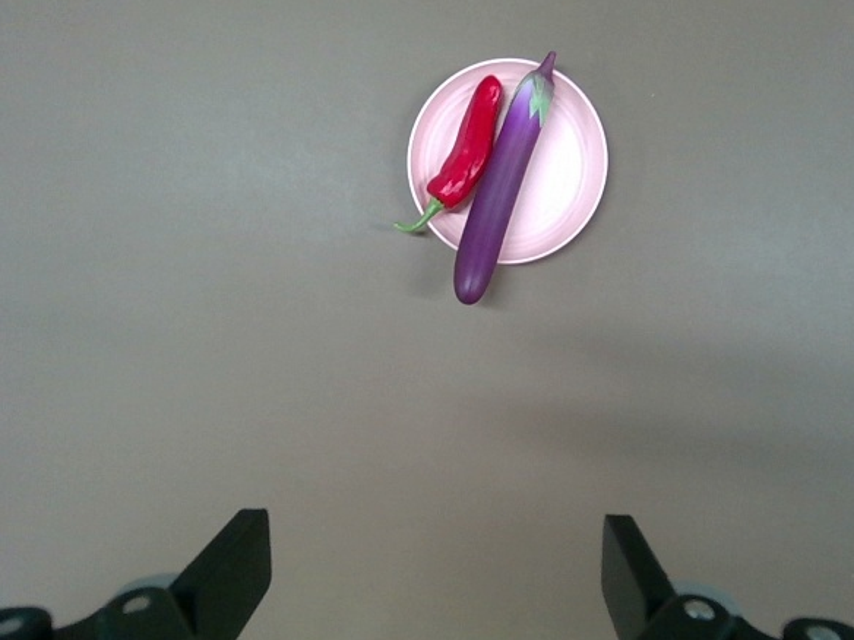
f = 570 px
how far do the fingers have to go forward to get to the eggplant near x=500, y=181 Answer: 38.4 cm
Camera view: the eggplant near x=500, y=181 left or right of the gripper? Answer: Right
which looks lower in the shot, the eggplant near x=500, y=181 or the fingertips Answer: The fingertips
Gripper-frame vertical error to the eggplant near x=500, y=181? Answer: Up: 17.2 cm
